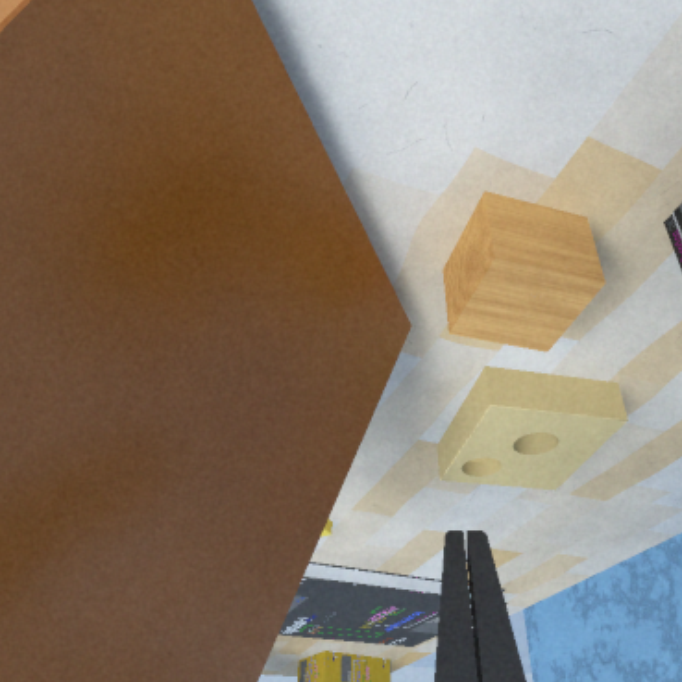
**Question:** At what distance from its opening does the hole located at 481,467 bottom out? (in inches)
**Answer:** 0.3 inches

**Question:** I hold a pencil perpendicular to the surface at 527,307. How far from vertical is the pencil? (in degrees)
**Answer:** 0°

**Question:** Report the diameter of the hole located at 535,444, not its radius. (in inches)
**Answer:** 0.7 inches

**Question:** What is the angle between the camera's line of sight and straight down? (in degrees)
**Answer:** 51°

